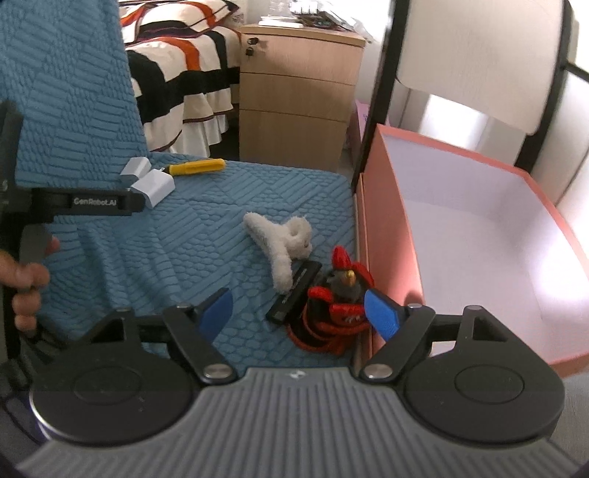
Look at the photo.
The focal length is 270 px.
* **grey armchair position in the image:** not found
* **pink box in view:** yes
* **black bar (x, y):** [294, 290]
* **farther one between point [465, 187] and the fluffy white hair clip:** point [465, 187]
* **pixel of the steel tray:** no steel tray visible
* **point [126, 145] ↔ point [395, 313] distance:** 46 cm
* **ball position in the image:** ball not visible
